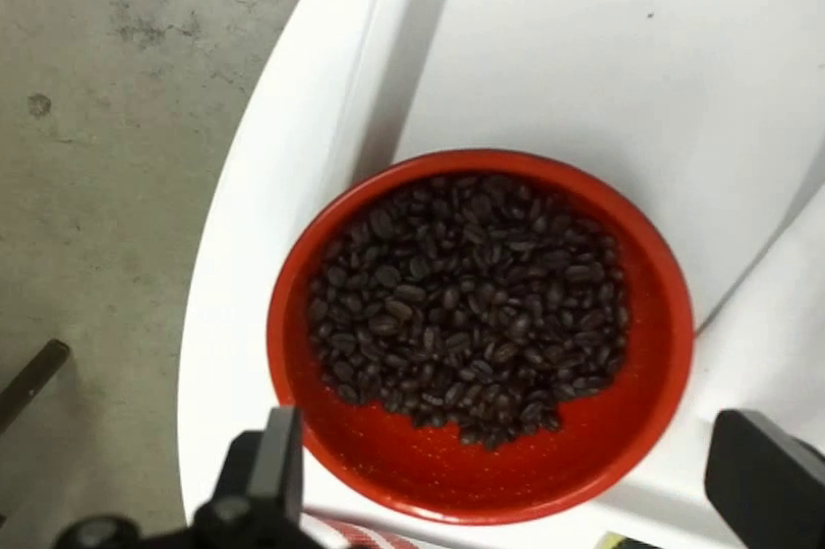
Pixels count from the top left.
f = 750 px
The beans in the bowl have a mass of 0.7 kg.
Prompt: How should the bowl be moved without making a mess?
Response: Keep it level and move slowly.

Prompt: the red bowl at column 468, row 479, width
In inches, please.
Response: About 6.4 in.

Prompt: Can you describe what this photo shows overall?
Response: A red bowl partly filled with dark beans that look like roasted coffee sits on a white surface with a curved edge. Black gripper parts show at the lower left and right, and a bit of red and white striped cloth is visible at the bottom. A grey floor can be seen on the left.

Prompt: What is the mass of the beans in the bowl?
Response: The beans have a mass of 0.7 kg.

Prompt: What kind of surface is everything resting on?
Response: It is a white tabletop with a curved edge.

